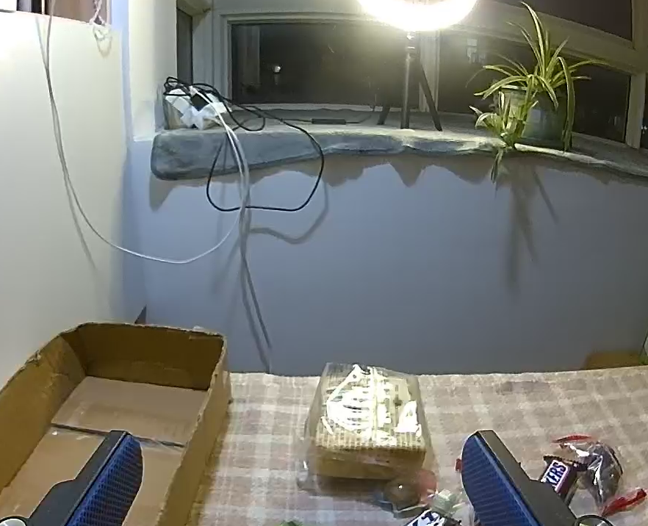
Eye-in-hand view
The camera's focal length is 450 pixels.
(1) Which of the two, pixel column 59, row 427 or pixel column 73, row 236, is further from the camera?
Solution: Pixel column 73, row 236.
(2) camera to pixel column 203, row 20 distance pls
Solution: Approx. 1.276m.
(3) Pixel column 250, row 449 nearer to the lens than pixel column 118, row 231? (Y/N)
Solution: Y.
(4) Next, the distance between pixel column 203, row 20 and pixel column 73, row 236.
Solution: Approx. 1.050m.
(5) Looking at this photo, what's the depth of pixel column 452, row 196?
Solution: Approx. 0.783m.
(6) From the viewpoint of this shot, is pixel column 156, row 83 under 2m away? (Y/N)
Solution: Y.
